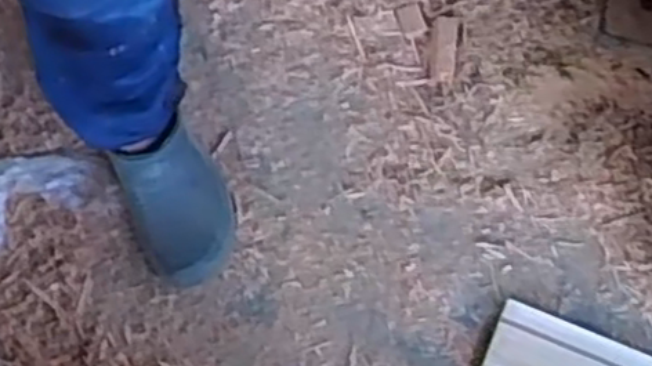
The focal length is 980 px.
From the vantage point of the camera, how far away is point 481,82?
3.825ft

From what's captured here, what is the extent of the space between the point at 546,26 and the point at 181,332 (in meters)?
0.557

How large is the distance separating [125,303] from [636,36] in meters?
0.631

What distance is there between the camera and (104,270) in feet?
3.639

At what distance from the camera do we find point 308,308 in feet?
3.631

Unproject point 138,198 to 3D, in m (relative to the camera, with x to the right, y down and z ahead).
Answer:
(-0.202, 0.017, 1.067)

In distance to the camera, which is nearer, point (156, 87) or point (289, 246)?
point (156, 87)

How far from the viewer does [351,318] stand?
1106 millimetres

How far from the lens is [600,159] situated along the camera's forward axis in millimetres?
1122

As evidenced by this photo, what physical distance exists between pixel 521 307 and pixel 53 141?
56.6 cm

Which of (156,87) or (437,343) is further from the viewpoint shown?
(437,343)

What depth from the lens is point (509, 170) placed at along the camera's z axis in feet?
3.751

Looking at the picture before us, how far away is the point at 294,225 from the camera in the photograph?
3.696ft

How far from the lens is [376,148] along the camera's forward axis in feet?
3.778

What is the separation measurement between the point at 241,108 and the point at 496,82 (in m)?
0.302

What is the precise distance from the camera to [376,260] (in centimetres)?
111.9

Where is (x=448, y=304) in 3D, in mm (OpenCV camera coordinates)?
(140, 139, 1109)

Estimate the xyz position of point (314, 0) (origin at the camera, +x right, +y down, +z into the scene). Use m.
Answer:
(-0.014, -0.218, 1.194)

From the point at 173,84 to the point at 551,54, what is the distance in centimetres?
44.8

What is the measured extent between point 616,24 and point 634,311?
0.321m
